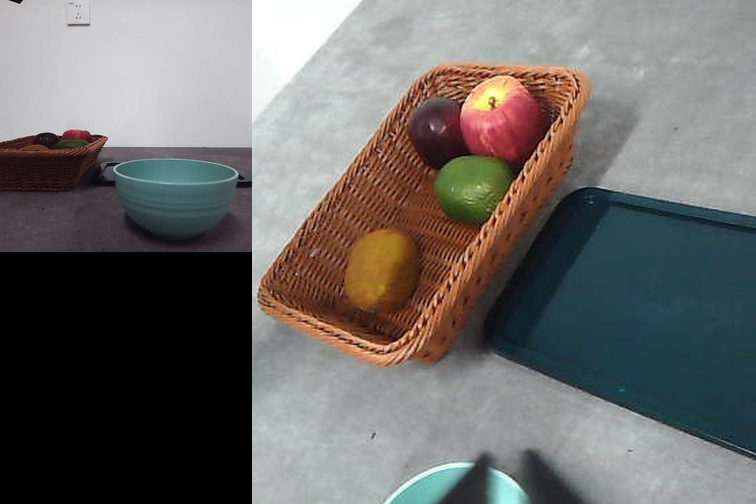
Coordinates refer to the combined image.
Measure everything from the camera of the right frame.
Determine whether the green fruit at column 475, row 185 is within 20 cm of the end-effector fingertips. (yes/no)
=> No
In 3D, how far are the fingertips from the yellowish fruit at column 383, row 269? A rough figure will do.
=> 38 cm
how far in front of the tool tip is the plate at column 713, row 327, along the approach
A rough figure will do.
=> 27 cm
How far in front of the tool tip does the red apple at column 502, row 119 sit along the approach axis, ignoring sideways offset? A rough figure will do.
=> 41 cm
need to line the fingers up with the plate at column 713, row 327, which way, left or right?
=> Right
